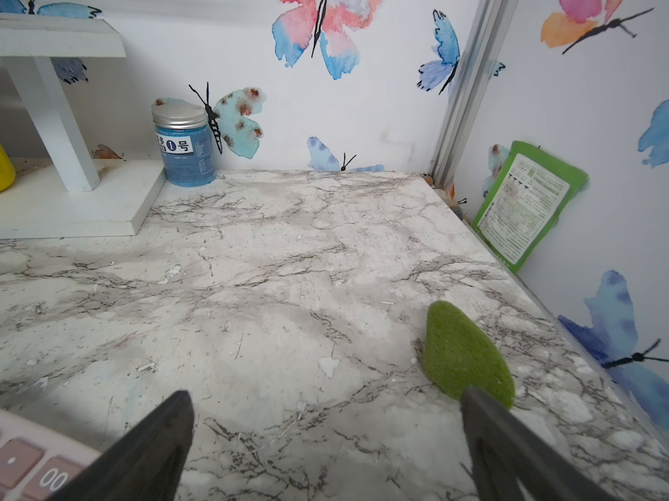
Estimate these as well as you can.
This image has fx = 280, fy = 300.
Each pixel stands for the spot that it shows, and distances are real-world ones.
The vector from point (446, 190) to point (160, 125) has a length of 45.2 centimetres.
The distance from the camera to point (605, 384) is 22.5 centimetres.
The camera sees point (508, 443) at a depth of 7.8 centimetres.
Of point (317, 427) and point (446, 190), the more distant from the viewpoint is point (446, 190).
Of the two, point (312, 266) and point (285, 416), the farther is point (312, 266).
